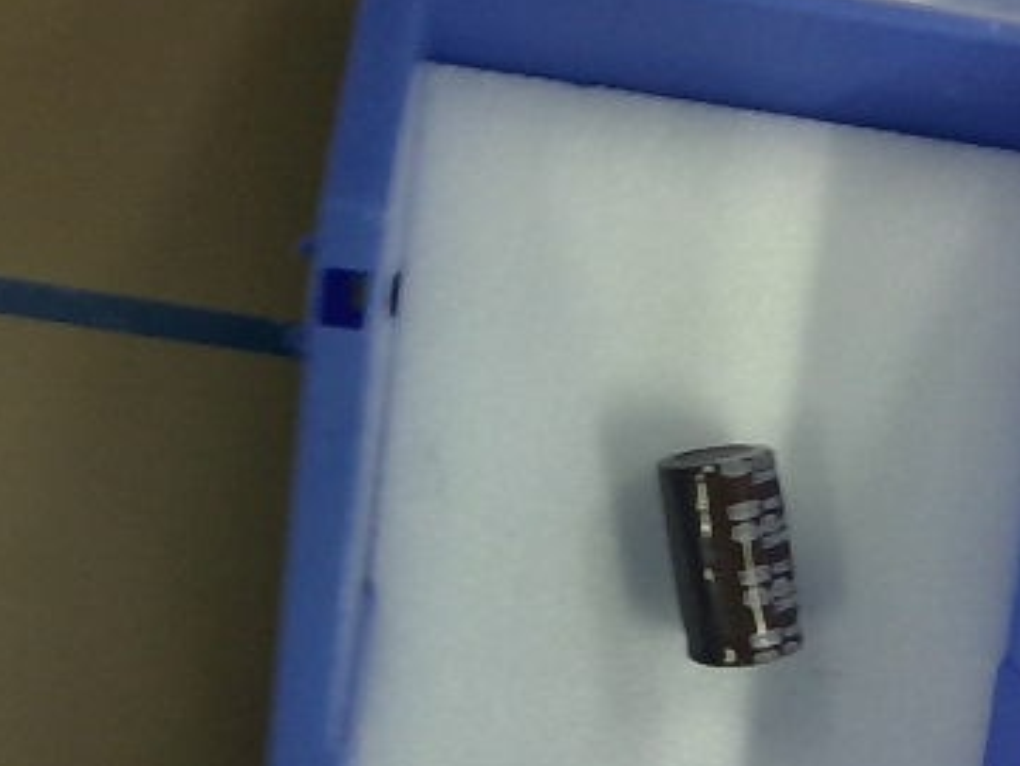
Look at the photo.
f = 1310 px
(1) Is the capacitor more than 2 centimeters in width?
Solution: yes
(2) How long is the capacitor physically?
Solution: 5.7 centimeters
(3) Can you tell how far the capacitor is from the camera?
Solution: 33.3 centimeters
